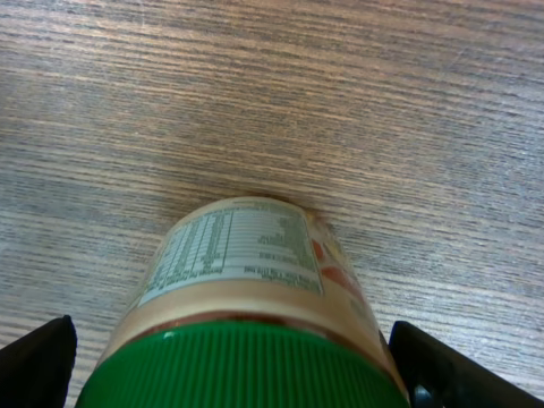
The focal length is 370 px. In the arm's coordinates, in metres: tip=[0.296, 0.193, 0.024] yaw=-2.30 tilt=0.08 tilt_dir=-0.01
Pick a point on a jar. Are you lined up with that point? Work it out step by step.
Jar: pixel (246, 332)
Where the gripper would land: (236, 267)
Error right in the picture ≈ 0.004 m
Error up in the picture ≈ 0.026 m (measured parallel to the ground, though from here the point appears below the landing spot)
Picture right, in the arm's axes = (cos(yaw), sin(yaw)) = (cos(-2.30), sin(-2.30)) = (-0.666, -0.746)
Picture up, in the arm's axes = (-sin(yaw), cos(yaw)) = (0.746, -0.666)
Move = error right × picture right + error up × picture up = 0.004 × (-0.666, -0.746) + 0.026 × (0.746, -0.666) = (0.017, -0.020) m
Target = tip + move = (0.296, 0.193) + (0.017, -0.020) = (0.313, 0.173) m
Length of the move = √(0.017² + (-0.020)²) = 0.026 m
Lined up (within 0.02 m)? 0.026 ≥ 0.02, so no
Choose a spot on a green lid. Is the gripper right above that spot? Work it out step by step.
Green lid: pixel (248, 364)
Where the gripper would land: (236, 267)
Error right in the picture ≈ 0.004 m
Error up in the picture ≈ 0.024 m (measured parallel to the ground, though from here the point appears below the landing spot)
Picture right, in the arm's axes = (cos(yaw), sin(yaw)) = (cos(-2.30), sin(-2.30)) = (-0.666, -0.746)
Picture up, in the arm's axes = (-sin(yaw), cos(yaw)) = (0.746, -0.666)
Move = error right × picture right + error up × picture up = 0.004 × (-0.666, -0.746) + 0.024 × (0.746, -0.666) = (0.015, -0.019) m
Target = tip + move = (0.296, 0.193) + (0.015, -0.019) = (0.311, 0.174) m
Length of the move = √(0.015² + (-0.019)²) = 0.024 m
Lined up (within 0.02 m)? 0.024 ≥ 0.02, so no
